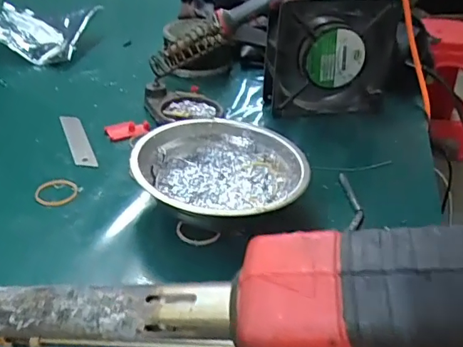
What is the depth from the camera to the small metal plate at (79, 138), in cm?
46.7
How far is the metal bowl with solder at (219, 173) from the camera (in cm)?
36.8
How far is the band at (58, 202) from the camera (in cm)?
39.3
